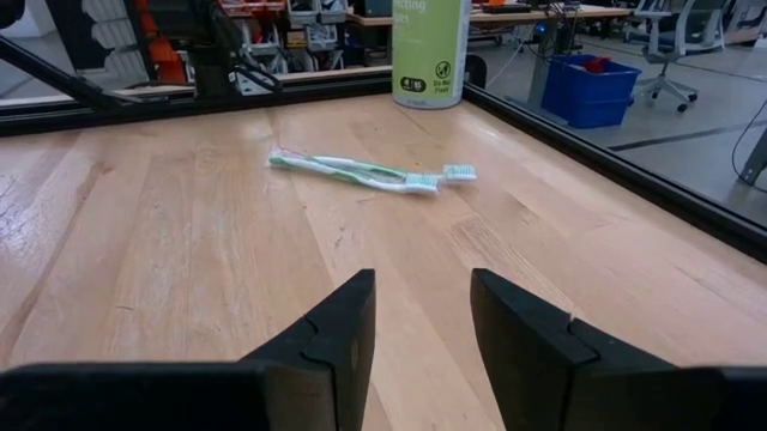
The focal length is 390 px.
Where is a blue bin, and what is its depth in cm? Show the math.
Pixel: (587, 96)
Edge pixels: (547, 80), (628, 105)
Size in the image = √((628 - 547)² + (105 - 80)²) = 85 px
Real size ≈ 55.8 cm
Distance from the camera = focal length × real size / size in the image = 390 × 55.8 / 85 = 256.0 cm
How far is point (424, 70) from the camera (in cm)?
53.3
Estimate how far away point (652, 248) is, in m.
0.299
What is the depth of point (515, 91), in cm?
320.4
